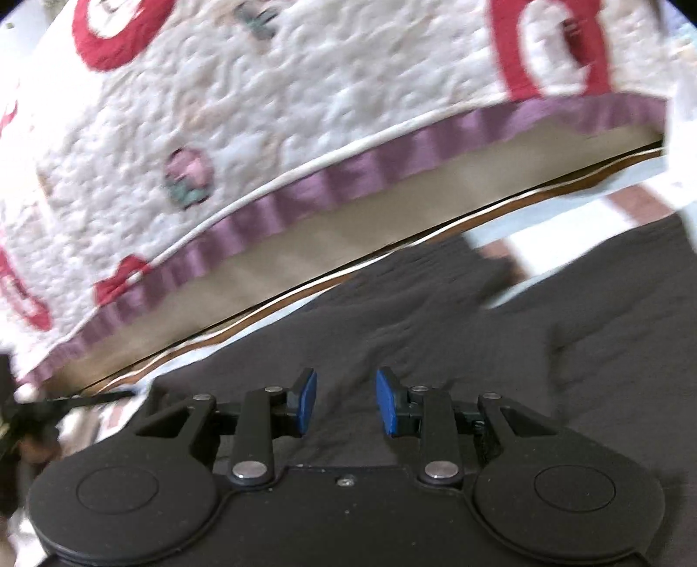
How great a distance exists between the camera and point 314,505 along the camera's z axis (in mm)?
48

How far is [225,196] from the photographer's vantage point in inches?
14.03

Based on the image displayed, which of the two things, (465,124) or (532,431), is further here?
(465,124)

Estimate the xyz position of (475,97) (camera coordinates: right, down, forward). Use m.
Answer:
(0.128, -0.206, 0.262)

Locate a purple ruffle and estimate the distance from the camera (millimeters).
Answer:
(304, 192), 357 millimeters

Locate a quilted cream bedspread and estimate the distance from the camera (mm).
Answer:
(283,109), 289 mm

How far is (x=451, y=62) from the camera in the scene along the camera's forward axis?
0.791ft

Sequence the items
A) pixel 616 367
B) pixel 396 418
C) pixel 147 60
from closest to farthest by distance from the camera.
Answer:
pixel 396 418 < pixel 616 367 < pixel 147 60

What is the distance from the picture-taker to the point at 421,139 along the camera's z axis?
0.30 m

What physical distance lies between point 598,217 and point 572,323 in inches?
7.19

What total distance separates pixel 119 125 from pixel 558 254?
0.51 metres

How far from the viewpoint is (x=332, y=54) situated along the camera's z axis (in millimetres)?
248

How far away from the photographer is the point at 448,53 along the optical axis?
23.5 centimetres

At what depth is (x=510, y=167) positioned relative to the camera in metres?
0.32

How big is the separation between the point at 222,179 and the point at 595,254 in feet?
1.29

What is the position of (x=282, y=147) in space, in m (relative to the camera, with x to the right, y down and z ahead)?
(-0.068, -0.166, 0.318)

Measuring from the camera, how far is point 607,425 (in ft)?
0.46

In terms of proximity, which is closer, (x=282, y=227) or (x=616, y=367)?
(x=616, y=367)

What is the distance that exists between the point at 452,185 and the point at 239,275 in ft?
0.94
